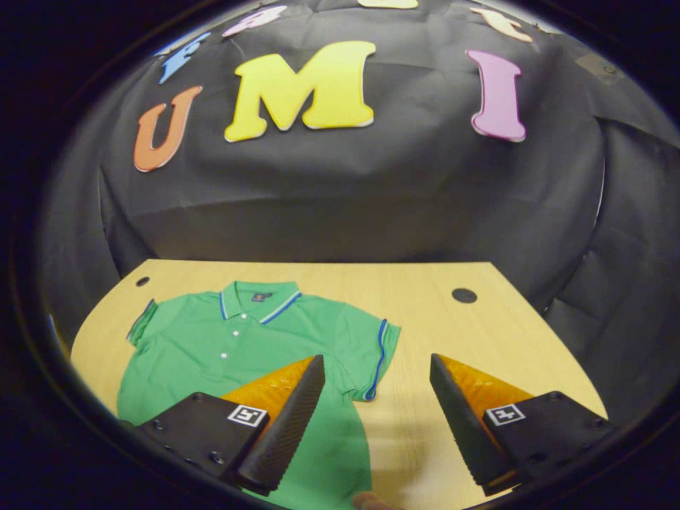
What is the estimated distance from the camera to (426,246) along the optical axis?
52.1cm

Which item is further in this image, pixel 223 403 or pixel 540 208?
pixel 540 208

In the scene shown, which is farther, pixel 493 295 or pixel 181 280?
pixel 181 280

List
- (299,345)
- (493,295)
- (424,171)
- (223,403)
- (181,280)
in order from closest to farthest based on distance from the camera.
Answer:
(223,403), (299,345), (493,295), (424,171), (181,280)

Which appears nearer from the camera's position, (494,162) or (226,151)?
(494,162)

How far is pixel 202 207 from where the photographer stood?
51.5 centimetres

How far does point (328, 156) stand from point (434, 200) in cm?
25.5

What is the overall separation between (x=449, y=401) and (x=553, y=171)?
645mm

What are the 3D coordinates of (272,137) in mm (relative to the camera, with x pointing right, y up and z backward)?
(-163, 299, -438)

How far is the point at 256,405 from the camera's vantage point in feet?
0.258

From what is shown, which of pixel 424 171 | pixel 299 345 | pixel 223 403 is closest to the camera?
pixel 223 403

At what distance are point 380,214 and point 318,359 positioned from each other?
0.408 metres

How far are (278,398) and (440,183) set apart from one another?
49.8cm

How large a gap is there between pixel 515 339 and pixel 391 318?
0.717ft

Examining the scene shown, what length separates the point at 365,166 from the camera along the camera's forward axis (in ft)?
1.440

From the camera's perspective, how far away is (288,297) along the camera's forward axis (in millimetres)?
428

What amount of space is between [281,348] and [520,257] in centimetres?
61.8

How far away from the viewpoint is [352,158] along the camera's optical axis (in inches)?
17.17

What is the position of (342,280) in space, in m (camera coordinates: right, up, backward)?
(0.005, -0.063, -0.488)

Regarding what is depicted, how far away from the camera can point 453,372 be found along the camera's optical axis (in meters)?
0.101

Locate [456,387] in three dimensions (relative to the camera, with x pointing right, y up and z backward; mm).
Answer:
(56, -76, -84)

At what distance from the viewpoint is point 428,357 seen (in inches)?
10.66

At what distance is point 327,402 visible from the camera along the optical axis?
0.687 feet
